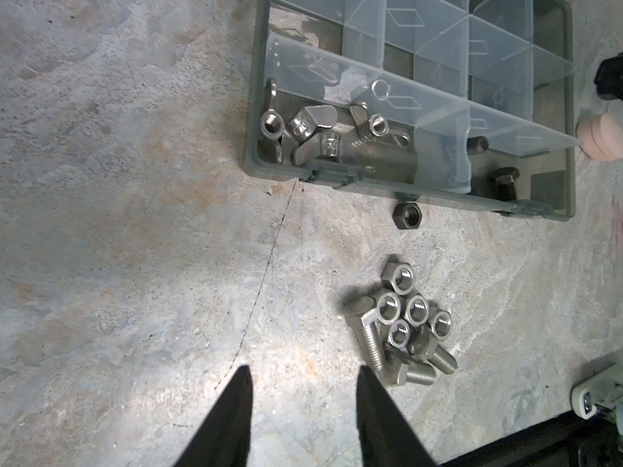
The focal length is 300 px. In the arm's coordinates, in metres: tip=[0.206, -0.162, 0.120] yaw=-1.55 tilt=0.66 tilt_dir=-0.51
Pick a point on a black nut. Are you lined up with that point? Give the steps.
Black nut: pixel (405, 214)
Where the gripper would land if lowered straight down: (238, 306)
Offset right in the picture: about 0.140 m
Offset up in the picture: about 0.060 m
Picture right, in the arm's axes = (cos(yaw), sin(yaw)) = (cos(-1.55), sin(-1.55)) = (0.021, -1.000)
Picture up, in the arm's axes = (-sin(yaw), cos(yaw)) = (1.000, 0.021)
Move = offset right * picture right + offset up * picture up = 0.140 * (0.021, -1.000) + 0.060 * (1.000, 0.021) = (0.063, -0.139) m
Goal = tip + move = (0.206, -0.162) + (0.063, -0.139) = (0.269, -0.301) m
Distance to move = sqrt(0.063^2 + (-0.139)^2) = 0.153 m
Lined up (within 0.02 m)? 0.153 >= 0.02, so no
